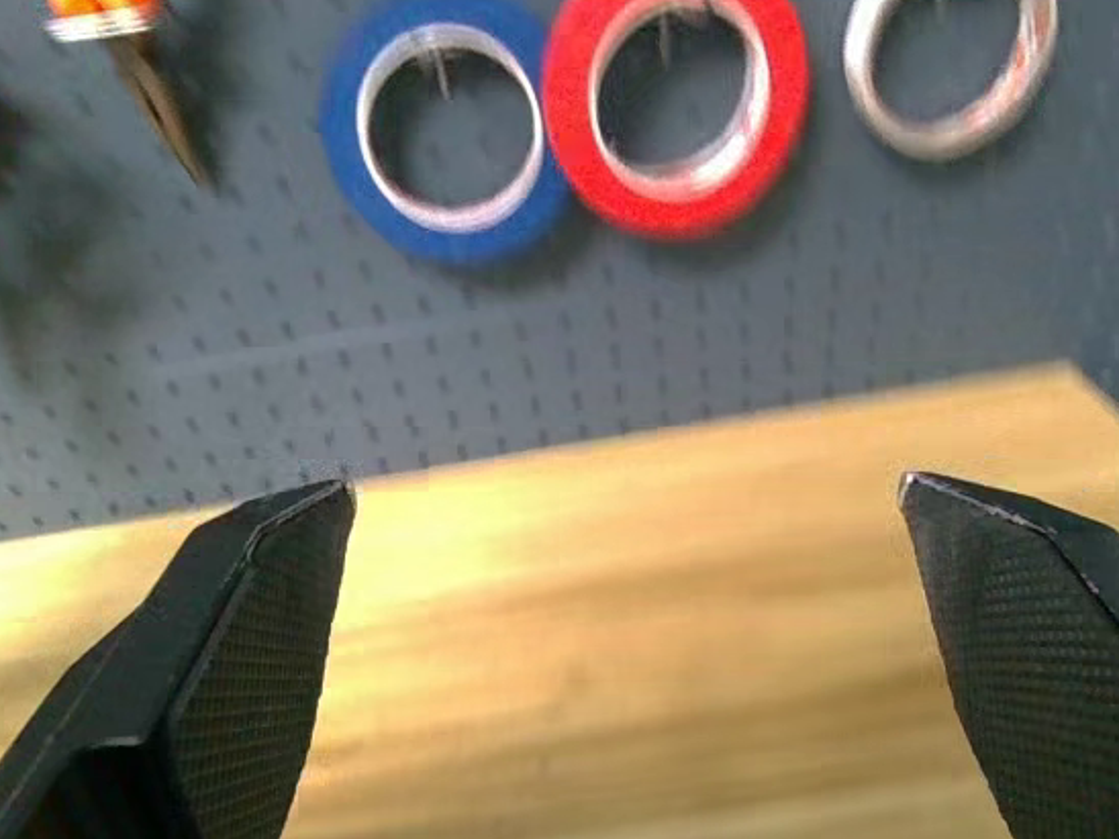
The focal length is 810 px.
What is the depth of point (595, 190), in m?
0.366
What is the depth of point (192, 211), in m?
0.392
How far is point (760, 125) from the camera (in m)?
0.365
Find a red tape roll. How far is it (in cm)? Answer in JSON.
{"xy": [756, 15], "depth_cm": 33.1}
